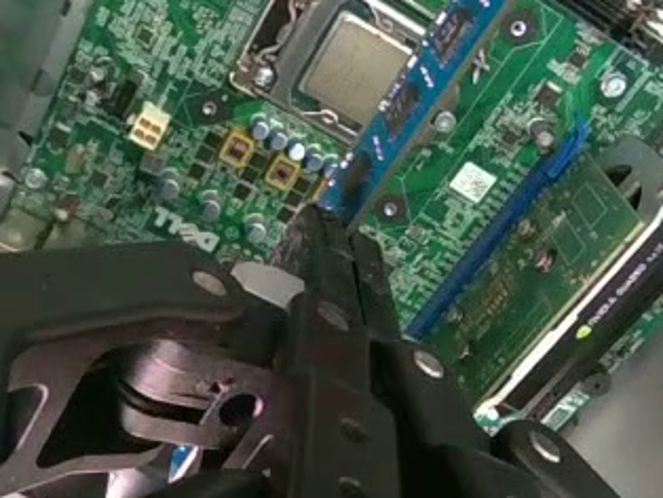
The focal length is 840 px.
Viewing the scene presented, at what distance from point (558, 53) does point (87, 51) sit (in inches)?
6.19

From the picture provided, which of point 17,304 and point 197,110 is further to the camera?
point 197,110

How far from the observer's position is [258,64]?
0.284 meters

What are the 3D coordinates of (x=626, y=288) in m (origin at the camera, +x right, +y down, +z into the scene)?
(0.085, 0.012, 0.249)

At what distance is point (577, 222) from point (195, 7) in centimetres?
14.0

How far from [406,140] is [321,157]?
0.395ft

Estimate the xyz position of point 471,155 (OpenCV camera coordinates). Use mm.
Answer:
(49, -33, 304)

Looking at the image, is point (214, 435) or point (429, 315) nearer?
point (214, 435)

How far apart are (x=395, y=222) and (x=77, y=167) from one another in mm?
118

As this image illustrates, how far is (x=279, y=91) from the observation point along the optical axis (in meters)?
0.286

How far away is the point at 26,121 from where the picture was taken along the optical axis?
0.302m

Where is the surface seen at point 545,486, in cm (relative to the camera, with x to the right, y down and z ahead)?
(3.0, 3.3, 11.6)

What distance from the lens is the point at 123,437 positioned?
0.367 feet

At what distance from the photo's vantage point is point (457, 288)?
12.38 inches

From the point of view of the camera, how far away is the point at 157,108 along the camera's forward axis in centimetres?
29.2

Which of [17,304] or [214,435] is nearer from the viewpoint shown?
[17,304]

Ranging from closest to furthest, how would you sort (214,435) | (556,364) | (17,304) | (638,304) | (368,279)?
(17,304) < (214,435) < (368,279) < (556,364) < (638,304)

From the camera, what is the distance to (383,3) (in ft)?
0.907

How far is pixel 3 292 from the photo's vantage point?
0.092m

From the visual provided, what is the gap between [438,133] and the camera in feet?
0.981

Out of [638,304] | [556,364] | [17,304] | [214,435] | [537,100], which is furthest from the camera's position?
[638,304]

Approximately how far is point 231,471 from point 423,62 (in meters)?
0.121

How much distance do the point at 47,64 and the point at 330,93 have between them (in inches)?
3.96
